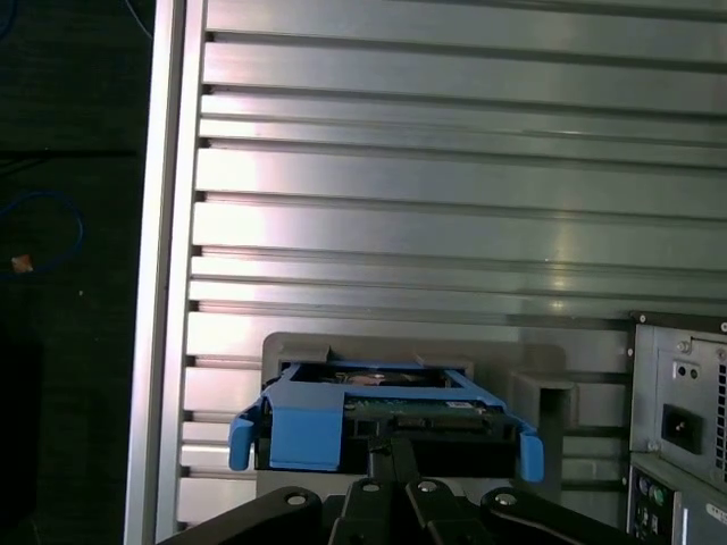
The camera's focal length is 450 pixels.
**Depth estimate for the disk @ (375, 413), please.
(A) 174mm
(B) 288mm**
A

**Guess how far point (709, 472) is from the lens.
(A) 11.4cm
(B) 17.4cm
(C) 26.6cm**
C

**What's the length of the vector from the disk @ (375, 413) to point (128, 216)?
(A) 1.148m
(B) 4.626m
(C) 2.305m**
A

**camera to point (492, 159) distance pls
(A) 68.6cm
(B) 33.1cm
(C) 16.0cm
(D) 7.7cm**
B

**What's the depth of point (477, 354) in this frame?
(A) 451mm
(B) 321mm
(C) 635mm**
B

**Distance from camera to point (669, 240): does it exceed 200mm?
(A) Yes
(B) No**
A

